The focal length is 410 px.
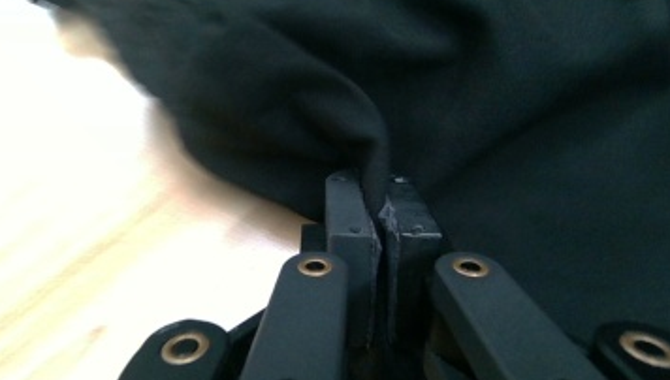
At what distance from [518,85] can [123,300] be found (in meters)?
0.135

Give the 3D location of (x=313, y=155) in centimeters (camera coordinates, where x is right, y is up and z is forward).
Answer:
(-0.6, 0.9, 11.2)

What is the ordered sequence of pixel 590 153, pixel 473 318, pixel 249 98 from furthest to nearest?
pixel 590 153
pixel 249 98
pixel 473 318

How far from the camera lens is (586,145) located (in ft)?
0.461

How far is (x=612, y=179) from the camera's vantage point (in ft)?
0.444

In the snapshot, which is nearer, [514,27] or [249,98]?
[249,98]

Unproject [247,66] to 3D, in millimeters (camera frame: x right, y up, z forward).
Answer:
(-22, 31, 102)

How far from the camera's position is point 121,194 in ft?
0.400

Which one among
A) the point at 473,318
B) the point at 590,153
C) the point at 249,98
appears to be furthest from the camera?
the point at 590,153

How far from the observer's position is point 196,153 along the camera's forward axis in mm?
115

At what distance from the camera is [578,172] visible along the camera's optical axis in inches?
5.29

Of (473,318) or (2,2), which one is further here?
(2,2)

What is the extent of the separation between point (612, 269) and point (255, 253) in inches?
4.04

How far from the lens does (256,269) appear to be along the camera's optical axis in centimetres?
11.4

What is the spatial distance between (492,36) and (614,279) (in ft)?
0.283

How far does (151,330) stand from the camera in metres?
0.104

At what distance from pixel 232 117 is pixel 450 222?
66 millimetres

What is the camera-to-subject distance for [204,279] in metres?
0.112

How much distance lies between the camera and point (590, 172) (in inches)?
5.33

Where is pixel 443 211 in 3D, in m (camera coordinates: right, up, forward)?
(0.031, -0.006, 0.118)

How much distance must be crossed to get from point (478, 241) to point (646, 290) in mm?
50

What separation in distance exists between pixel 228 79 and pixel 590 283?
0.366ft
